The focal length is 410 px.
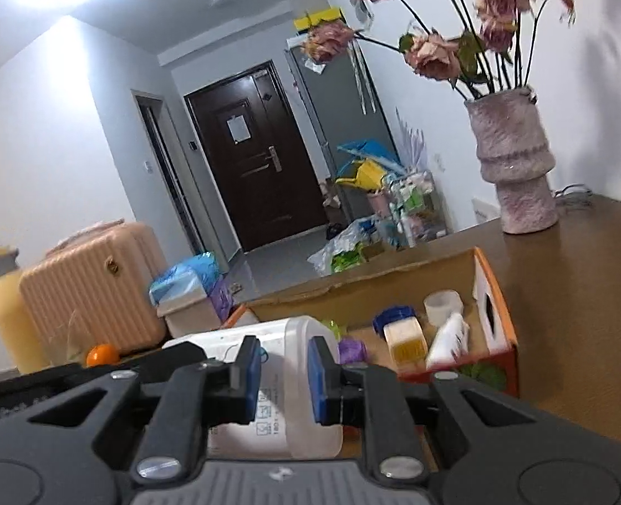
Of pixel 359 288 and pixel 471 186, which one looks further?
pixel 471 186

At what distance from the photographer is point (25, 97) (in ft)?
8.561

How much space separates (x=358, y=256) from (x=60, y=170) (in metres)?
2.361

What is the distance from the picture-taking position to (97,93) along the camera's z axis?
8.922ft

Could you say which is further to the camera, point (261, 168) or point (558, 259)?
point (261, 168)

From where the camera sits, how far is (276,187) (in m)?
5.041

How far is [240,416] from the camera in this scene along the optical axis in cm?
9.2

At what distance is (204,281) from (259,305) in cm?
17.7

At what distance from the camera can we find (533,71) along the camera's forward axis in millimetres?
759

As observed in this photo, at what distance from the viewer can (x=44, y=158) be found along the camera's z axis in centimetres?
272.8

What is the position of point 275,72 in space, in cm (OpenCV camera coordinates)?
(-40.5, -218.0, 466.1)

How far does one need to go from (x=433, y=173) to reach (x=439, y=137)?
1.187 ft

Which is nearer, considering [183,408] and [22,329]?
[183,408]

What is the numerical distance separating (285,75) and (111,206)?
9.338 feet

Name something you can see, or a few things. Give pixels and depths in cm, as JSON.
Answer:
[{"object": "orange fruit", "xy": [101, 354], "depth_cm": 65.9}, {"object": "box", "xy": [497, 315], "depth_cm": 33.4}, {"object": "small yellow jar", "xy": [402, 338], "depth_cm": 41.9}, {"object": "pink suitcase", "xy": [93, 287], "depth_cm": 69.4}, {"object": "yellow flask", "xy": [3, 309], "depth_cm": 71.1}]

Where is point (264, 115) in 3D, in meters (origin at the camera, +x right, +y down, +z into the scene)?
(-0.544, -1.672, 4.820)

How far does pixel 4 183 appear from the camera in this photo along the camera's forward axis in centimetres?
276.9

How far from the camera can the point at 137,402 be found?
83mm
